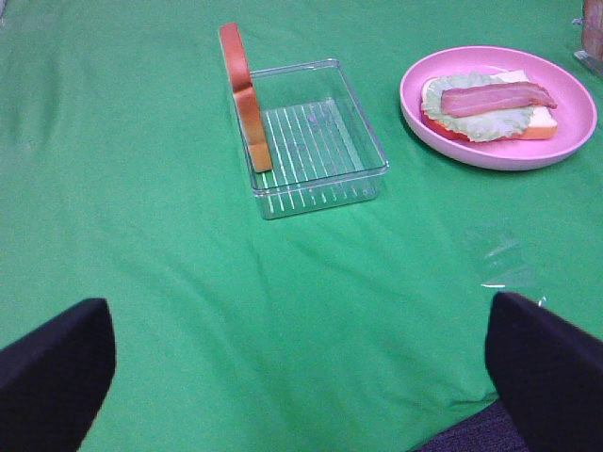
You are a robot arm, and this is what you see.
Input: So how far away from us is point (431,370) in this picture?
1. 0.564 meters 2. 0.360 meters 3. 0.884 meters
Output: 2
Input: Point (312,202) — depth?
1. 0.225 meters 2. 0.111 meters 3. 0.458 meters 4. 0.055 meters
Output: 3
Input: Checking: how far is point (548,88) from my camera right now?
1. 0.173 meters 2. 0.312 meters 3. 0.562 meters 4. 1.012 meters
Output: 3
Input: Pick the nearer of point (226,31) and point (312,334).
1. point (312,334) 2. point (226,31)
Output: 1
